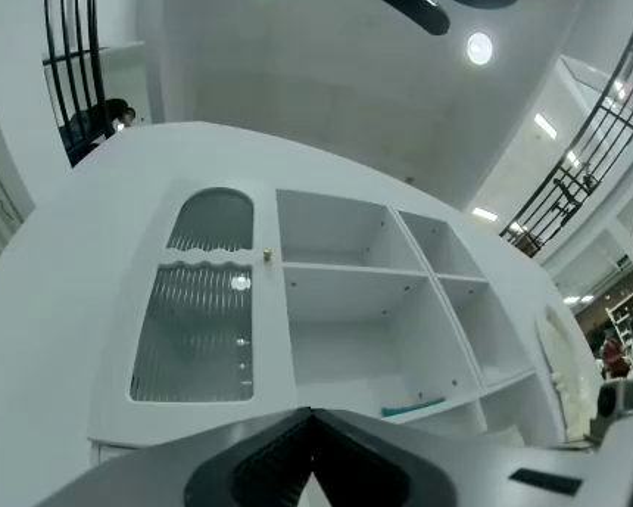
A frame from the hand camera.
Q: Can you see whether pixel (301, 102) or pixel (130, 400) is farther from the camera?
A: The farther one is pixel (301, 102).
Q: Tell me the distance between the camera and pixel (326, 168).
A: The depth is 157.7 cm.
Q: Which is farther out, the small knob or pixel (225, 184)? (Use "none" if it's out of view.)
A: I'd go with pixel (225, 184).
